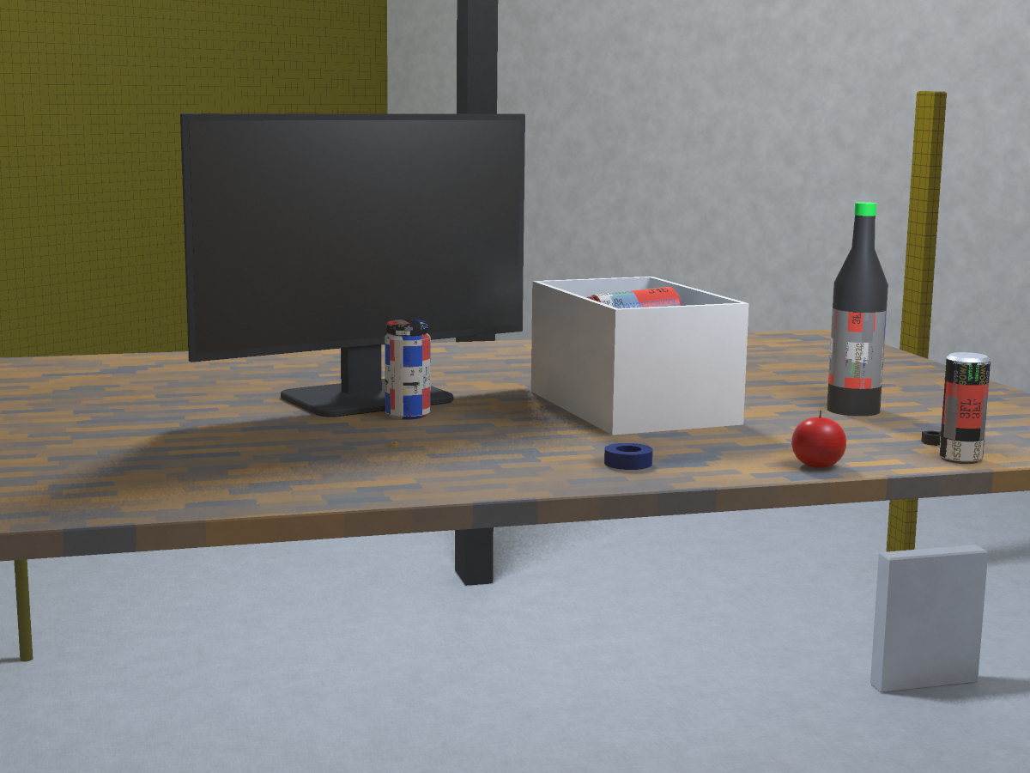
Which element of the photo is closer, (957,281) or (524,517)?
(524,517)

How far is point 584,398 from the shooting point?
2.02m

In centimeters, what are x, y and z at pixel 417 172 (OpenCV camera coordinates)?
(-14.3, -31.4, 211.6)

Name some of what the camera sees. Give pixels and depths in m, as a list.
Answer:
- monitor (349, 237): 2.076 m
- can (965, 407): 1.792 m

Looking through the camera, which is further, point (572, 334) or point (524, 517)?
point (572, 334)

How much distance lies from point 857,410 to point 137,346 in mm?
4146

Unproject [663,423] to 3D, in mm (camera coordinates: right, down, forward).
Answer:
(201, 51, 1963)

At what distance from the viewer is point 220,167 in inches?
76.92

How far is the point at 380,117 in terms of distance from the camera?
2.07 m

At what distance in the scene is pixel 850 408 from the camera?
207.0 cm

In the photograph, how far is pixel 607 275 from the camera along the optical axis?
20.156 feet

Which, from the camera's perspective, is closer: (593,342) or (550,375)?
(593,342)

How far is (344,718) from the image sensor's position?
3.02m

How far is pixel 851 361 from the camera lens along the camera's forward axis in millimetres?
2057

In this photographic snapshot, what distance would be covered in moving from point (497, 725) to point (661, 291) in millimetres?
1260

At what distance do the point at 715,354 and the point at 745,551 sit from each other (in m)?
2.27

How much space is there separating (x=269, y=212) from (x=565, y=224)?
14.069 ft

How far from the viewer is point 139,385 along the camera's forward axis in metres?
2.23
